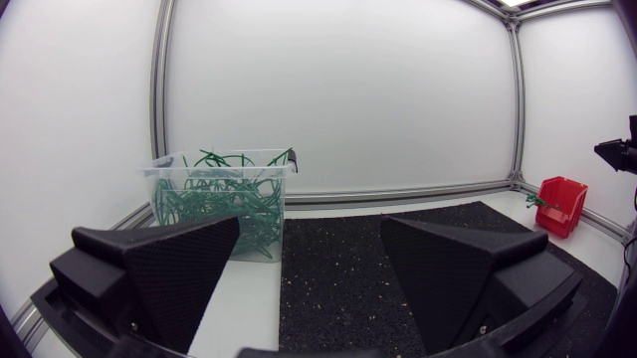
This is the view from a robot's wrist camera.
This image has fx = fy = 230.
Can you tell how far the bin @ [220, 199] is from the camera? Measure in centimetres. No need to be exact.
approximately 33cm
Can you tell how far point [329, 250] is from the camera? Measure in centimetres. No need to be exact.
approximately 39cm
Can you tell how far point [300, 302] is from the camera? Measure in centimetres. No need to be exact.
approximately 26cm
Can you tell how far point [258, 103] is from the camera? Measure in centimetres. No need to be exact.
approximately 59cm
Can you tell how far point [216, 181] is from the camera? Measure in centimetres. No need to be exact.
approximately 31cm
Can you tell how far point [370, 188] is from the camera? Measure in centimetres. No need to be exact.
approximately 66cm
